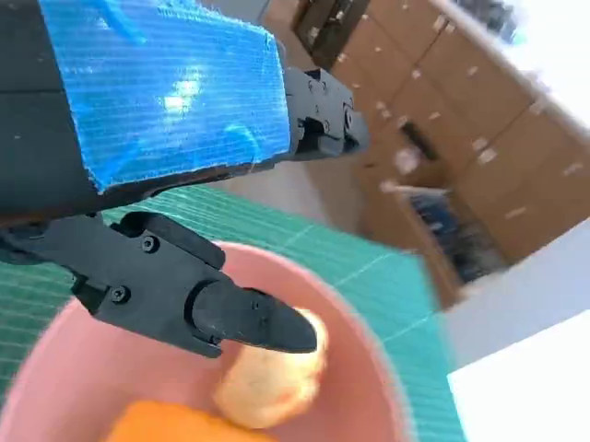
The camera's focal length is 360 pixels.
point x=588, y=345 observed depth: 0.74m
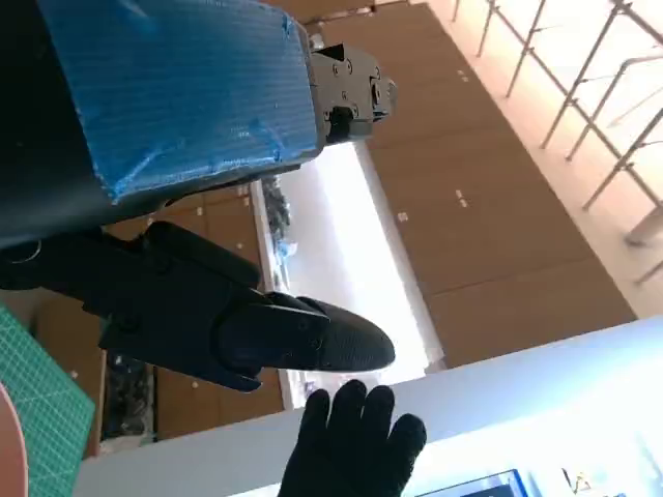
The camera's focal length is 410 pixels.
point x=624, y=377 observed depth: 0.93m
